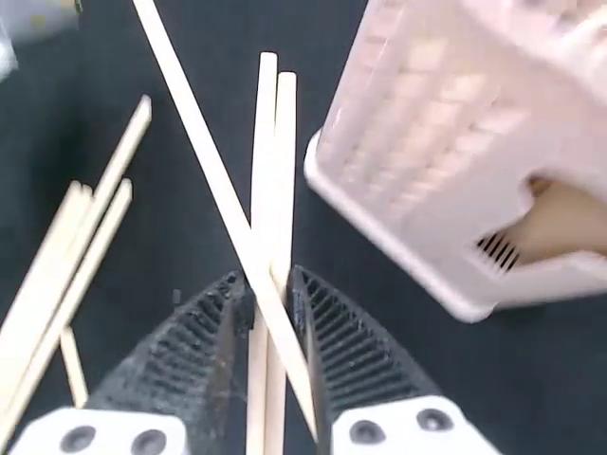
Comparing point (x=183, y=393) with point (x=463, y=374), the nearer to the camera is point (x=183, y=393).
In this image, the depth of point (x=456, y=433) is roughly 0.073 m.
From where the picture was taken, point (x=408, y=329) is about 0.235 m away.
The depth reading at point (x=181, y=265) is 0.227 m.
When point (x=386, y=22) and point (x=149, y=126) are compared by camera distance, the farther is point (x=149, y=126).
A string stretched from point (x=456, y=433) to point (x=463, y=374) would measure 0.180 m.
